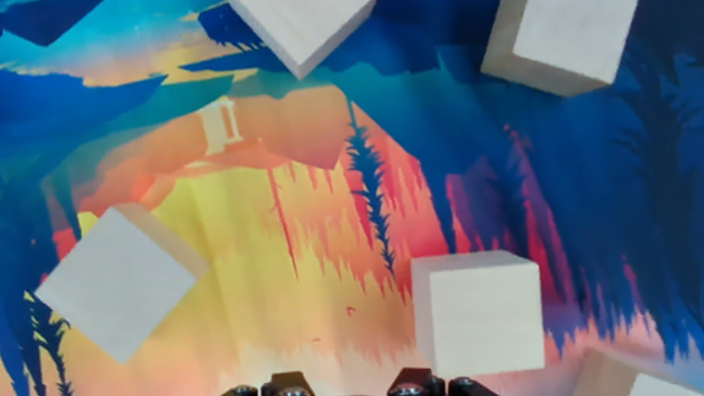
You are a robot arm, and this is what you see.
Question: Which one's further back, pixel (372, 288) or pixel (574, 29)?
[A] pixel (574, 29) [B] pixel (372, 288)
Answer: B

Question: Estimate how far from the lens pixel (35, 113) is.
[A] 573 millimetres [B] 389 millimetres [C] 264 millimetres
Answer: B

Question: Say which is more distant from the camera: pixel (340, 23) or pixel (299, 272).
[A] pixel (340, 23) [B] pixel (299, 272)
Answer: B

Question: what depth is pixel (177, 104) at
[A] 396 millimetres [B] 281 millimetres
Answer: A

Question: What depth does the camera see pixel (18, 386) at?
[A] 560 millimetres [B] 393 millimetres [C] 1140 millimetres [D] 799 millimetres
Answer: B

